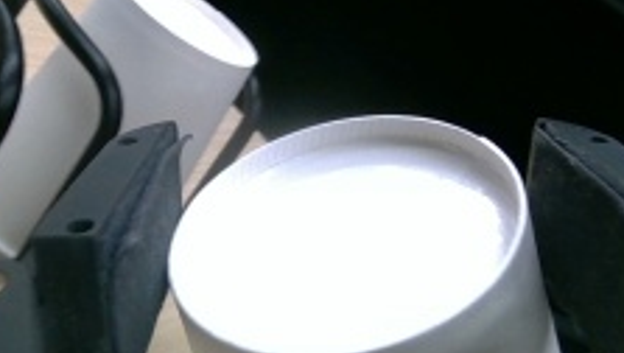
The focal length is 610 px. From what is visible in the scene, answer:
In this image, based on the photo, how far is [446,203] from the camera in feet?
0.306

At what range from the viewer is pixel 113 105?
164 millimetres

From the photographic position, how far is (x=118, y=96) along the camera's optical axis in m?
0.165

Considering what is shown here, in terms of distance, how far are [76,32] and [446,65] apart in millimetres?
1032

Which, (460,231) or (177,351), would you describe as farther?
(177,351)

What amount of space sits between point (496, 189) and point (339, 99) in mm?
1148

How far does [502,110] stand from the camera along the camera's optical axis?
3.589 feet

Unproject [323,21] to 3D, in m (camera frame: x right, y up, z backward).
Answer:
(0.023, 0.324, -1.244)

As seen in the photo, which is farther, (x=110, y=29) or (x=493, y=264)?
(x=110, y=29)

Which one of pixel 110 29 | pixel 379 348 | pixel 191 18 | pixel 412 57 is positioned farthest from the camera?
pixel 412 57

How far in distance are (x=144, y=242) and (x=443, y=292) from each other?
0.040m

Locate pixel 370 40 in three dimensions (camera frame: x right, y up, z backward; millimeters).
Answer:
(116, 272, -1198)

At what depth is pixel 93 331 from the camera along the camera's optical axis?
0.237 ft

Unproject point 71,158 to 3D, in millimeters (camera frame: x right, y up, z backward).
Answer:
(-74, 6, -185)

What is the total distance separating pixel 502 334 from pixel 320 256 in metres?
0.026

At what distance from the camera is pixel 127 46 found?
0.175 metres

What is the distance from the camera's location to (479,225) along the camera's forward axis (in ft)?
0.290

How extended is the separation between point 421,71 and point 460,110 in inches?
4.18

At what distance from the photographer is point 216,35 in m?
0.202

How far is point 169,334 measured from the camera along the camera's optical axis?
0.989 ft

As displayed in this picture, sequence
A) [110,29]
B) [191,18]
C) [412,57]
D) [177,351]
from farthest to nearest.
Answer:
[412,57] → [177,351] → [191,18] → [110,29]

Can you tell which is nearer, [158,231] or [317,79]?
[158,231]
